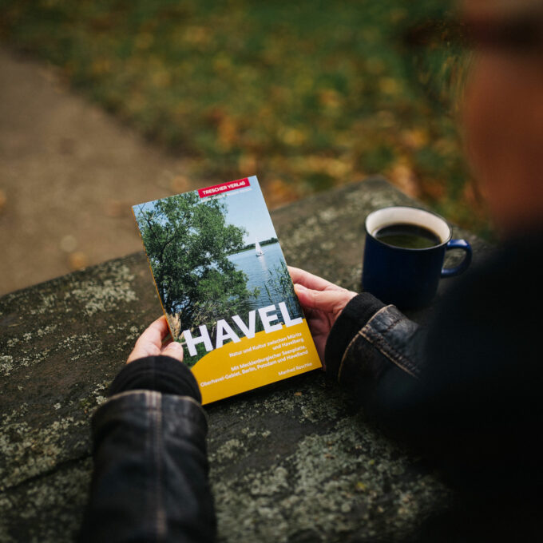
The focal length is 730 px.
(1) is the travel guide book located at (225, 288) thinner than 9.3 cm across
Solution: no
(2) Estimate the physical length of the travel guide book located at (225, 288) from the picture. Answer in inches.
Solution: 8.2
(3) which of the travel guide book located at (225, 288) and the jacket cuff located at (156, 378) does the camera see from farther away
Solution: travel guide book
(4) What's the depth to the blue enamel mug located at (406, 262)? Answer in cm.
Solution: 74.7
